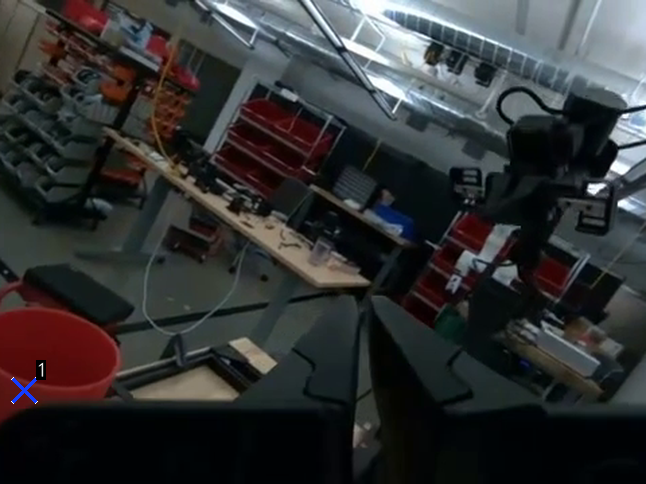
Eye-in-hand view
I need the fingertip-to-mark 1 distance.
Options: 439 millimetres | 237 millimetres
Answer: 237 millimetres
